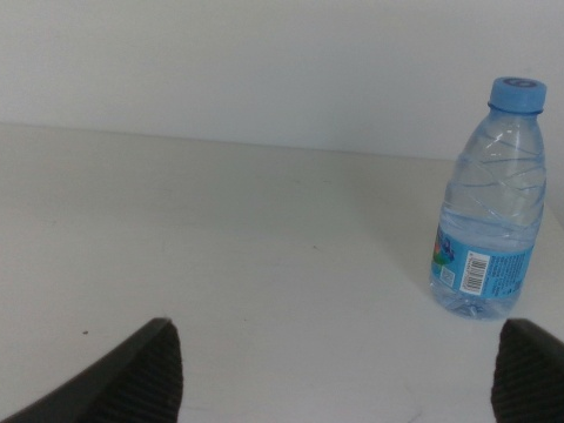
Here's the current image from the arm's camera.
how big is the bottle lengthwise
Answer: Around 16.7 centimetres long.
What width must the gripper clear to close on the bottle?
Answer: 6.2 centimetres
Give me the depth of the blue cap.
Answer: The blue cap sits about 31.7 centimetres away.
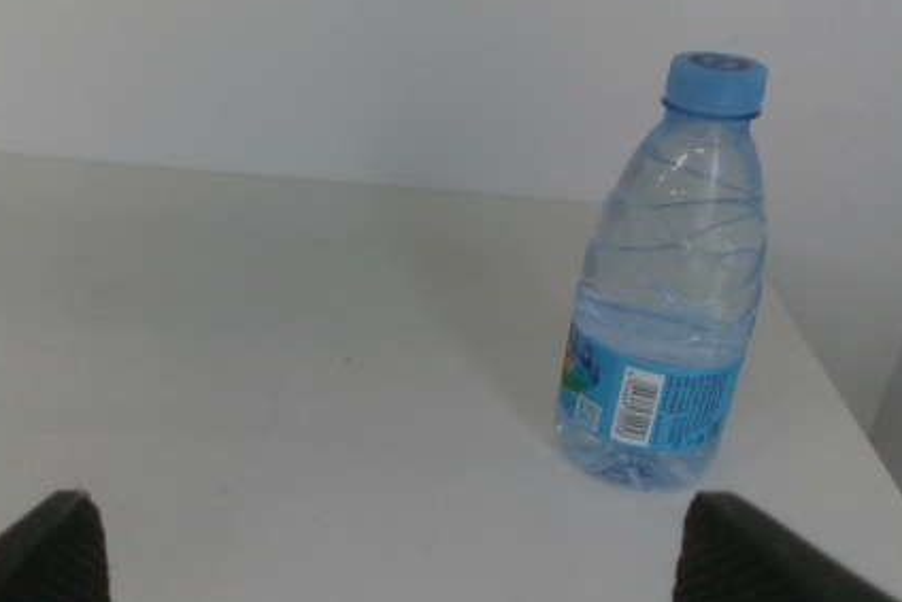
Give me the depth of the blue cap.
Answer: The blue cap sits about 31.7 centimetres away.
